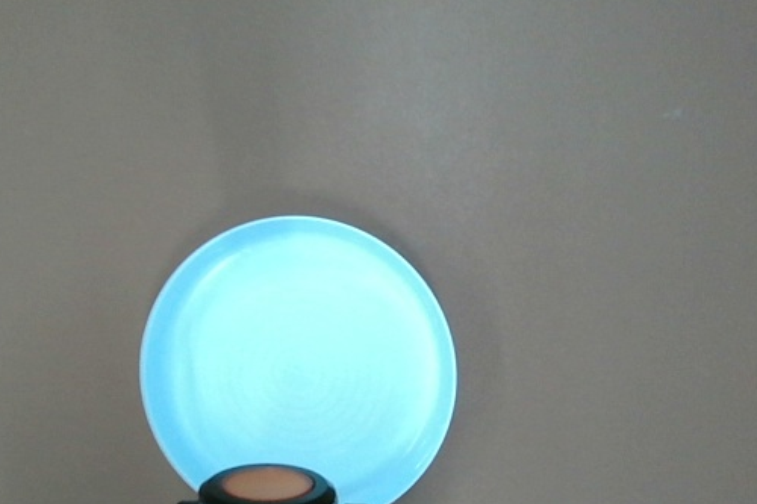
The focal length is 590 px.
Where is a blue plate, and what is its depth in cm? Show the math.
Pixel: (299, 344)
Edges: (143, 338), (455, 378)
Span in the image = √((455 − 143)² + (378 − 338)²) = 315 px
Real span ≈ 18.5 cm
Distance = focal length × real span / span in the image = 590 × 18.5 / 315 = 34.7 cm
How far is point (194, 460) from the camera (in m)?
0.361
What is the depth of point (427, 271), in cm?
34.5
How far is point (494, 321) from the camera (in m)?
0.343
